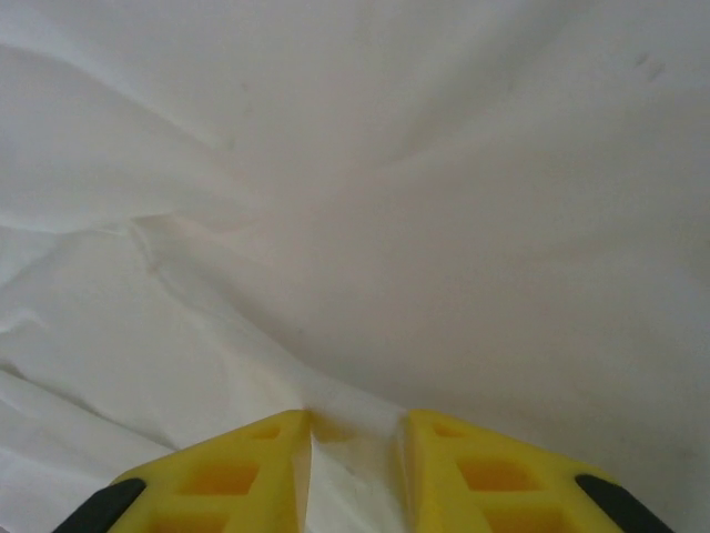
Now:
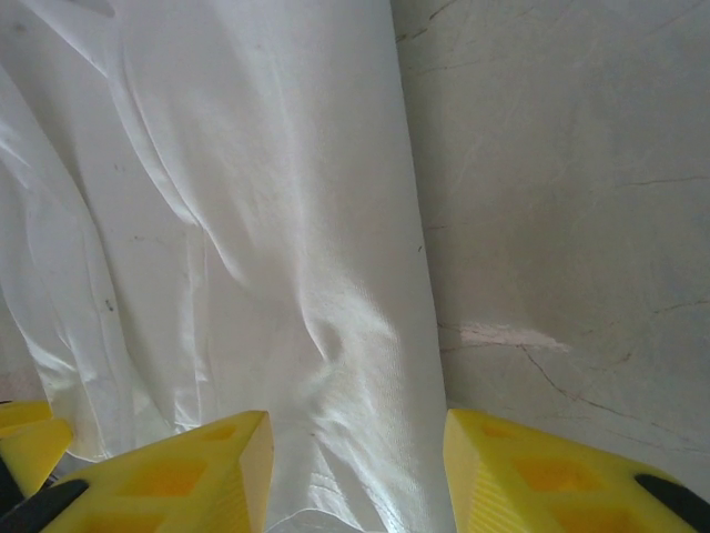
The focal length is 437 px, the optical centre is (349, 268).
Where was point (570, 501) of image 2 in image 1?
on the gripper
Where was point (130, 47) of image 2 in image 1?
hidden
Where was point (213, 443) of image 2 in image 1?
on the gripper
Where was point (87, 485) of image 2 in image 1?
on the gripper
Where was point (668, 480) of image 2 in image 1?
on the gripper
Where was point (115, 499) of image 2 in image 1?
on the gripper
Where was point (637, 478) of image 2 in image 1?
on the gripper
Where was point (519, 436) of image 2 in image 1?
on the gripper
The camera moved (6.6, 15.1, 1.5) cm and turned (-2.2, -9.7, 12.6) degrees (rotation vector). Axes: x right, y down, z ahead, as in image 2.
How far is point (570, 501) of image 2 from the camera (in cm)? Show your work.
Same point in image 1: it moves with the camera, so can't triangulate
Estimated depth: about 5.7 cm
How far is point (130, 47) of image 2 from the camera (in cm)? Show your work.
Same point in image 1: hidden, so can't triangulate
Estimated depth: about 15.3 cm
